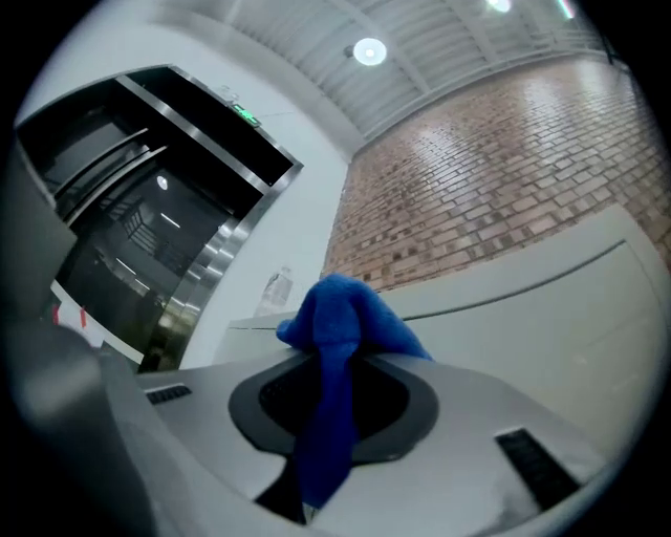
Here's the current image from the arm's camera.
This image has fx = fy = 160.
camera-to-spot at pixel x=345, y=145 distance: 283.7 cm
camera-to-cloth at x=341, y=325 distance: 8.9 cm
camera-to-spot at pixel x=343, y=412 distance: 7.8 cm
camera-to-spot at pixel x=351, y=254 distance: 98.1 cm
